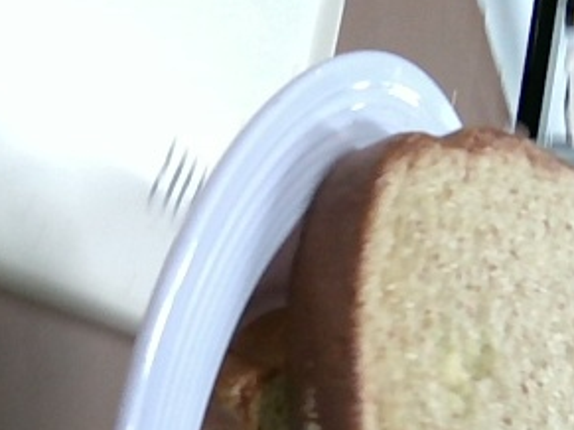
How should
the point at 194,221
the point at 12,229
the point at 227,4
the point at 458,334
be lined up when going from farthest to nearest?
the point at 227,4 → the point at 12,229 → the point at 458,334 → the point at 194,221

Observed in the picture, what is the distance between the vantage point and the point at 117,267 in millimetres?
313

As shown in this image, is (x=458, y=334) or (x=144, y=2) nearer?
(x=458, y=334)

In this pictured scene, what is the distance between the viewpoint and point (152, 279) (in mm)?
339

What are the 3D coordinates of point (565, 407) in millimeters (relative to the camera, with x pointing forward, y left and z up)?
(199, -70, -49)

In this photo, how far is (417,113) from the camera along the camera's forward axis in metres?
0.209

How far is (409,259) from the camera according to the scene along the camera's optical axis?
0.163 meters

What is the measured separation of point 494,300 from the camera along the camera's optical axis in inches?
7.14

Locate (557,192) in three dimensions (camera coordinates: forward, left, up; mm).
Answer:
(204, -68, 5)

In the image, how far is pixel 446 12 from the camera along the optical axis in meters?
0.842

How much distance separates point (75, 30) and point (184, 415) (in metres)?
0.198

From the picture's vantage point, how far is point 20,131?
0.257 meters

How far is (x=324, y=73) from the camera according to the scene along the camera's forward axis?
0.162 meters

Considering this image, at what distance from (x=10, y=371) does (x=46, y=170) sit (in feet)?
0.240

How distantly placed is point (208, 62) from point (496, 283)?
0.228 metres

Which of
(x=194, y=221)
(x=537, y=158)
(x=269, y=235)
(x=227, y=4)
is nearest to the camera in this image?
(x=194, y=221)

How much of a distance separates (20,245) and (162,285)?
15.6 centimetres

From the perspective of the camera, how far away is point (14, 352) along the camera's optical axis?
0.260 meters

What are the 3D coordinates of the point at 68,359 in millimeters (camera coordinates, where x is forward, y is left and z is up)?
(290, 86, -57)

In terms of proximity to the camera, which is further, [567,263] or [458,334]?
[567,263]

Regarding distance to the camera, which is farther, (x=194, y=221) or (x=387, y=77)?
(x=387, y=77)

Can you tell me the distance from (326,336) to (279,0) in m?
0.324
